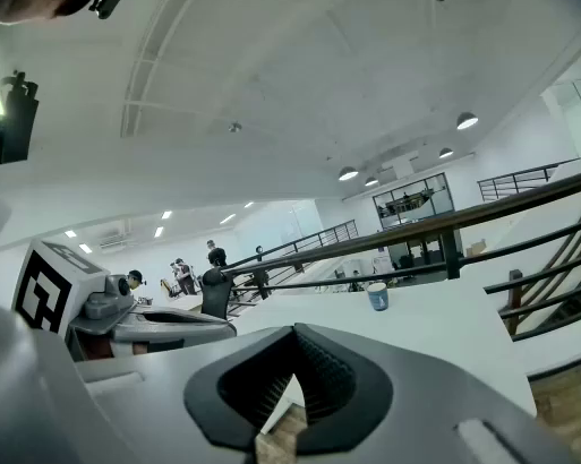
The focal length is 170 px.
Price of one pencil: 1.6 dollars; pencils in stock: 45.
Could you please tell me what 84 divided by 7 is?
12.
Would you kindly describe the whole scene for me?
This is a wide-angle view from a gripper in a bright indoor space with white walls and a white ceiling. A paper cup stands on a white table, with dark railings behind it. Several people are in the background on the left, and dome-shaped lamps hang from the ceiling on the right.
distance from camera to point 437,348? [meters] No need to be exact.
approx. 0.3m
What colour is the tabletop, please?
White.
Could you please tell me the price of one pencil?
One pencil costs 1.6 dollars.
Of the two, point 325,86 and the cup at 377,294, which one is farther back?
point 325,86
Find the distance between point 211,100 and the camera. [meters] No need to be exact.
approx. 2.1m
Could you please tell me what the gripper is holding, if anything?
It doesn't appear to be holding anything.
